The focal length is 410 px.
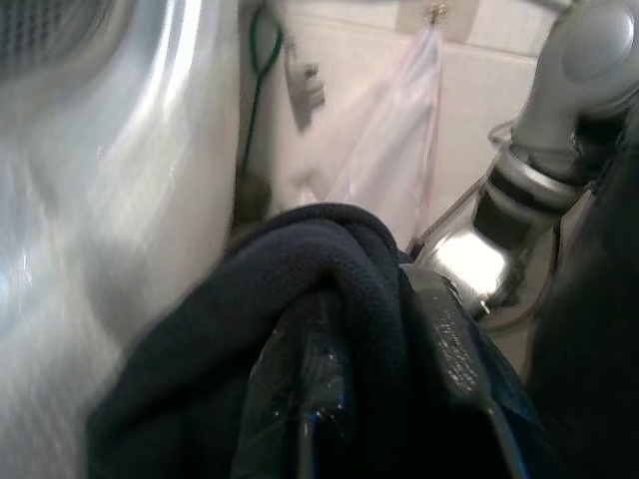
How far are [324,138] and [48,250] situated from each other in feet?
1.17

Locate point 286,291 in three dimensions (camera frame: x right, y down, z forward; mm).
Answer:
(-7, 11, 80)

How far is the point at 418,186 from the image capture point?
1.647 ft

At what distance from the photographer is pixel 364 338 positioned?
0.07 m

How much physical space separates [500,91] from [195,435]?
0.48 metres

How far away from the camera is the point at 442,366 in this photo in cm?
6.2

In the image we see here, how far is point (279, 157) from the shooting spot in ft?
1.74

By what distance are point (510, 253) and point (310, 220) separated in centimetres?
23.9

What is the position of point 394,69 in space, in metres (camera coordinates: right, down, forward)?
(0.080, -0.190, 0.457)

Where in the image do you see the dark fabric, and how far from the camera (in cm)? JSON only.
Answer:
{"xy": [301, 289], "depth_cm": 7.9}

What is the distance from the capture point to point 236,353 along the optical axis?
91mm

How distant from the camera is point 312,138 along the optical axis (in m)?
0.51

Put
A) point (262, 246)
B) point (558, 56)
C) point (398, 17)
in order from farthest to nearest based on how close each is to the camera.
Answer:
point (398, 17), point (558, 56), point (262, 246)

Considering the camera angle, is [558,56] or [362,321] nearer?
[362,321]

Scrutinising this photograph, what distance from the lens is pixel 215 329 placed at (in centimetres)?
8.9

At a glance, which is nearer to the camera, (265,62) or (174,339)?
(174,339)

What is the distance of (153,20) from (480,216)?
249mm

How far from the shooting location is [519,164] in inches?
9.92
